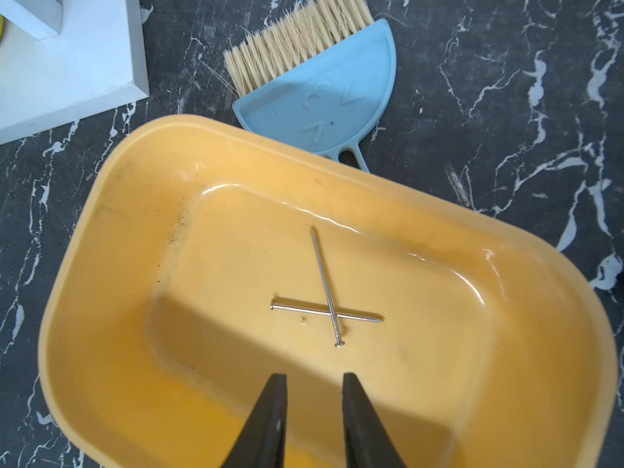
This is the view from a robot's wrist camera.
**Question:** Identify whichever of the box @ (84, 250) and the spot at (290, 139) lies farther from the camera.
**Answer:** spot at (290, 139)

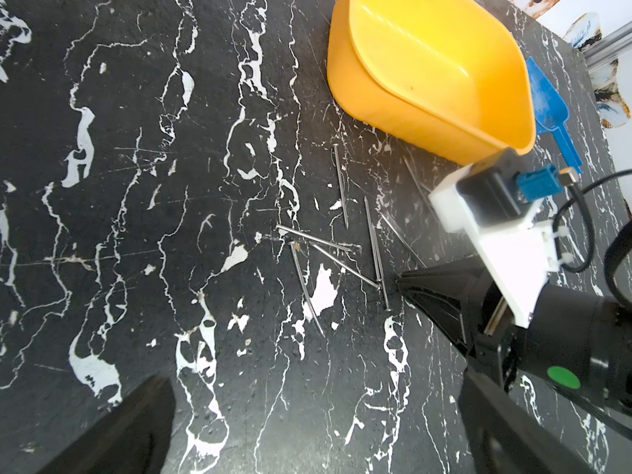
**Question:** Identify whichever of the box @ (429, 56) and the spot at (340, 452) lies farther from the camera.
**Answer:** box @ (429, 56)

